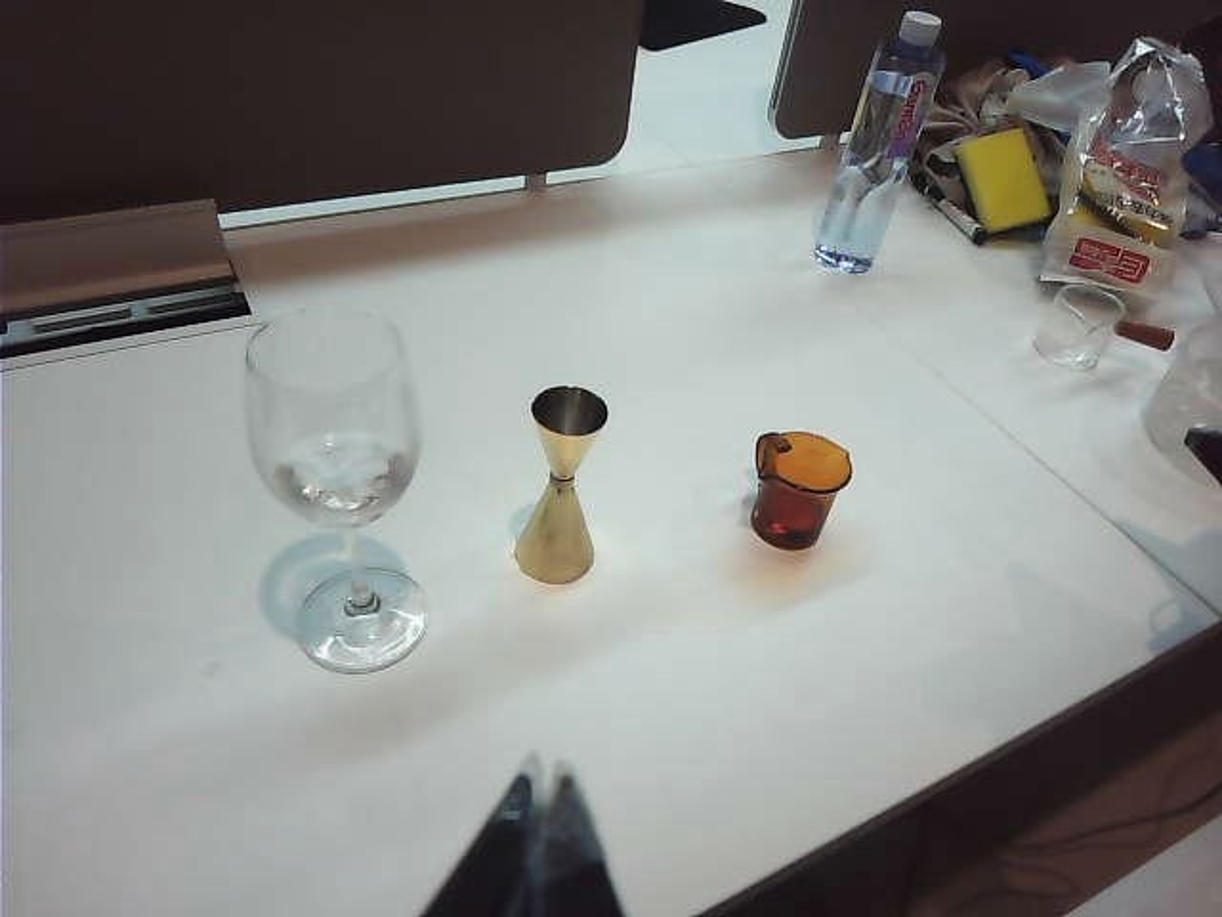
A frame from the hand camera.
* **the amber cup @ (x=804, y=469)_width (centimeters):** 5.1
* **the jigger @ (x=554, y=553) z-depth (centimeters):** 54.4
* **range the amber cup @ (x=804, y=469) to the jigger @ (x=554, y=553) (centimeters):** 17.7
